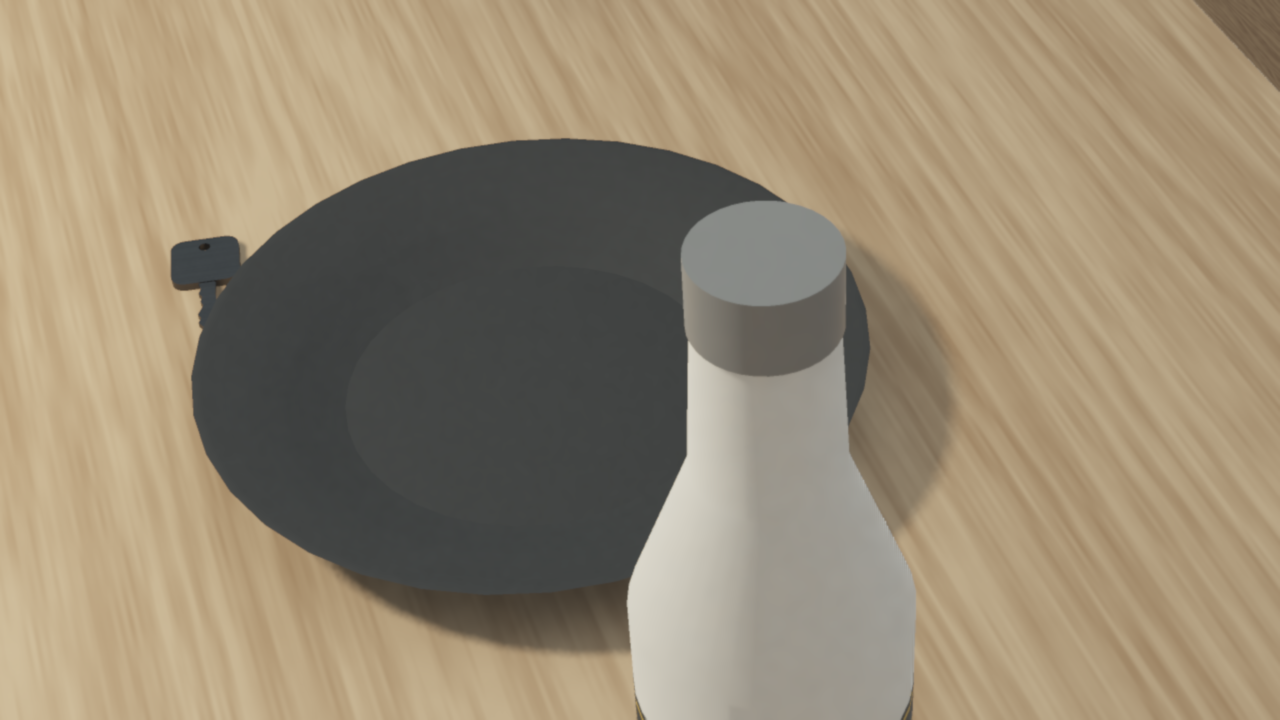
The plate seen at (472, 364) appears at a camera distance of 29.5 inches.
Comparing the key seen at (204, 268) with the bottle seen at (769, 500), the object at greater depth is the key.
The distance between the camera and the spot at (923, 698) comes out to 25.4 inches.
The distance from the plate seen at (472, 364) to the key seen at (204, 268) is 4.3 inches.
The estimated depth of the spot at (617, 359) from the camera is 29.4 inches.
